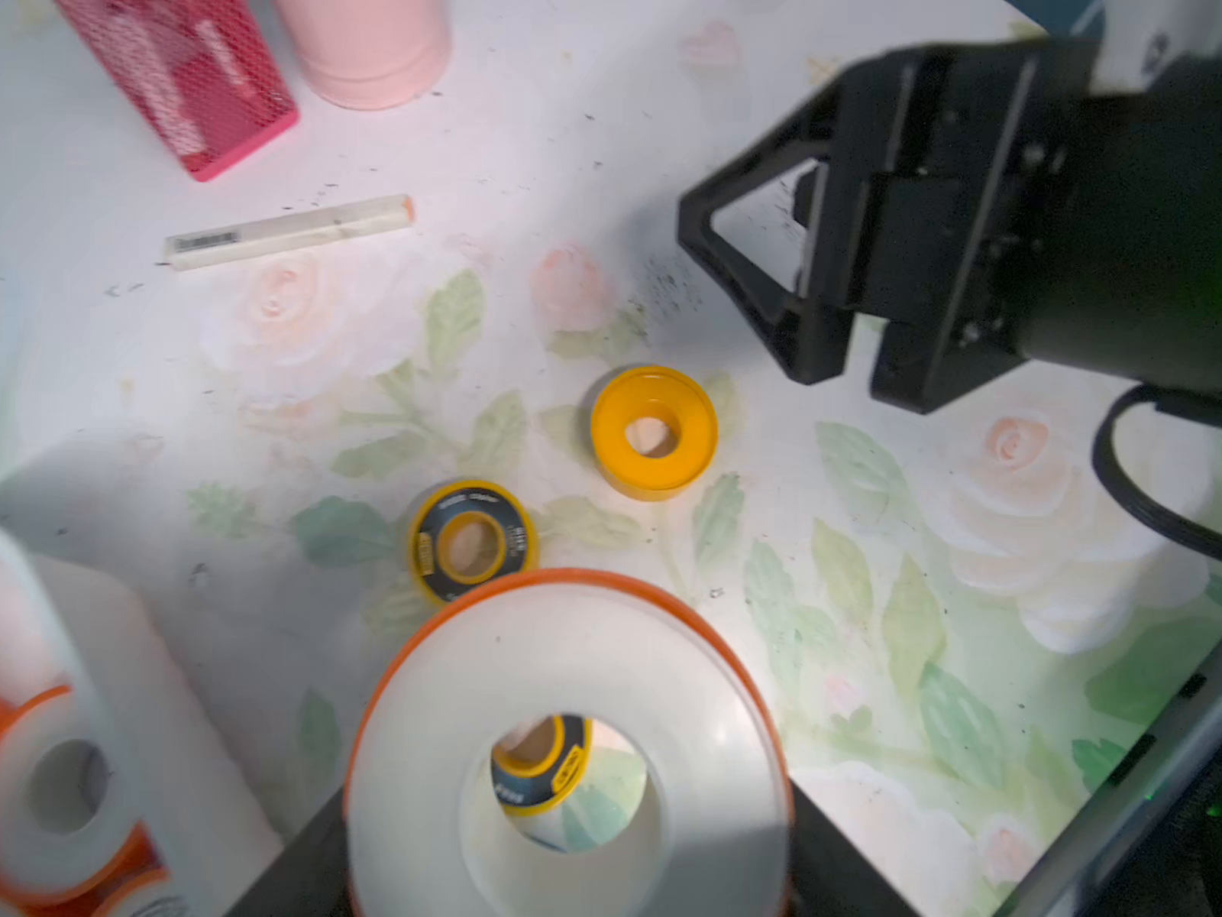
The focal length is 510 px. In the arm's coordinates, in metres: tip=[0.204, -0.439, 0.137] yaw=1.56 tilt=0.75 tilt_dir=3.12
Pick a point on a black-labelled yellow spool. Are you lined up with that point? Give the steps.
Black-labelled yellow spool: pixel (433, 547)
Where the gripper would land if lowered straight down: (560, 711)
Offset right in the image ≈ -0.054 m
Offset up in the image ≈ 0.060 m
Image right, in the arm's axes = (cos(yaw), sin(yaw)) = (cos(1.56), sin(1.56)) = (0.011, 1.000)
Image up, in the arm's axes = (-sin(yaw), cos(yaw)) = (-1.000, 0.011)
Move = offset right * image right + offset up * image up = -0.054 * (0.011, 1.000) + 0.060 * (-1.000, 0.011) = (-0.061, -0.053) m
Goal = tip + move = (0.204, -0.439) + (-0.061, -0.053) = (0.143, -0.492) m
Distance to move = sqrt((-0.061)^2 + (-0.053)^2) = 0.081 m
Lined up (within 0.02 m)? 0.081 >= 0.02, so no
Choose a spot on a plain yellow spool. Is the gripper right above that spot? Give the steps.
Plain yellow spool: pixel (687, 468)
Where the gripper would land if lowered straight down: (560, 711)
Offset right in the image ≈ 0.056 m
Offset up in the image ≈ 0.093 m
Image right, in the arm's axes = (cos(yaw), sin(yaw)) = (cos(1.56), sin(1.56)) = (0.011, 1.000)
Image up, in the arm's axes = (-sin(yaw), cos(yaw)) = (-1.000, 0.011)
Move = offset right * image right + offset up * image up = 0.056 * (0.011, 1.000) + 0.093 * (-1.000, 0.011) = (-0.092, 0.057) m
Goal = tip + move = (0.204, -0.439) + (-0.092, 0.057) = (0.112, -0.382) m
Distance to move = sqrt((-0.092)^2 + 0.057^2) = 0.108 m
Lined up (within 0.02 m)? 0.108 >= 0.02, so no
